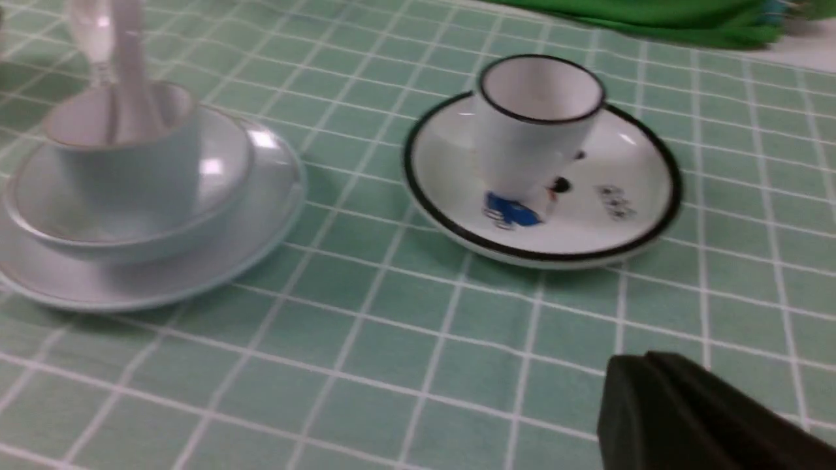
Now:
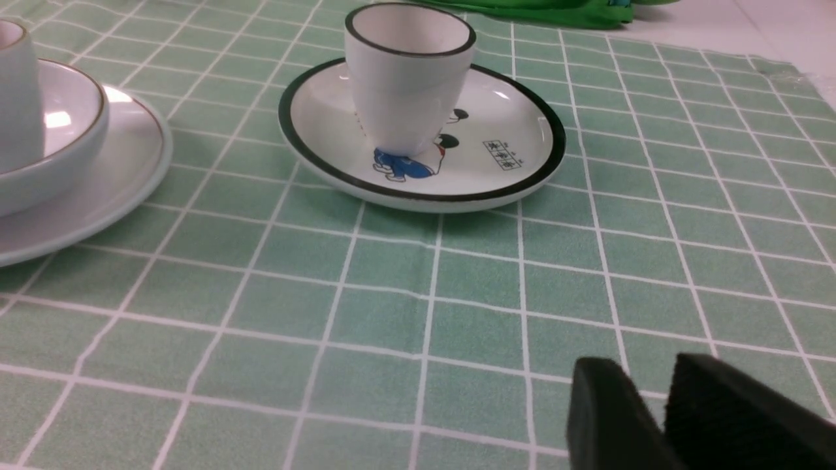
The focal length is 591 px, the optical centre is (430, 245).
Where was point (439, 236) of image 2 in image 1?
[540, 289]
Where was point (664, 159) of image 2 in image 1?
[786, 212]
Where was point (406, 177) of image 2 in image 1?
[515, 225]
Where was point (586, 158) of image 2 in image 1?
[702, 208]
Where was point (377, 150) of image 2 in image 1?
[490, 194]
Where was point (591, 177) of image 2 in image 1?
[705, 230]
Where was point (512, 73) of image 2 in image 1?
[637, 103]
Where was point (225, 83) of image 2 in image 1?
[353, 113]
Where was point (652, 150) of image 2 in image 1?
[775, 201]
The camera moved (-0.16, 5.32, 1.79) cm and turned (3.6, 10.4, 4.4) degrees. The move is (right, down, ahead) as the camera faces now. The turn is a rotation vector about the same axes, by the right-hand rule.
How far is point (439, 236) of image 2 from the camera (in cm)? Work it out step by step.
Same point in image 1: (540, 289)
Lens distortion: small
Corrected for the turn = (540, 289) rotated by (-3.6, -10.4, -4.4) degrees = (436, 321)
Disparity in y = 321 − 236 = 85 px
Pixels from centre = 321 − 245 = 76 px
Depth = (focal length × move down − pixels from centre × move ahead) ÷ disparity = (591 × 5.32 − 76 × 1.79) ÷ 85 = (3144.12 − 136.04) ÷ 85 = 3008.08 ÷ 85 = 35.4 cm
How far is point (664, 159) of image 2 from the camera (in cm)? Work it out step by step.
Same point in image 1: (786, 212)
Lens distortion: small
Corrected for the turn = (786, 212) rotated by (-3.6, -10.4, -4.4) degrees = (650, 229)
Disparity in y = 229 − 159 = 70 px
Pixels from centre = 229 − 245 = -16 px
Depth = (focal length × move down − pixels from centre × move ahead) ÷ disparity = (591 × 5.32 − (-16) × 1.79) ÷ 70 = (3144.12 − (-28.64)) ÷ 70 = 3172.76 ÷ 70 = 45.3 cm
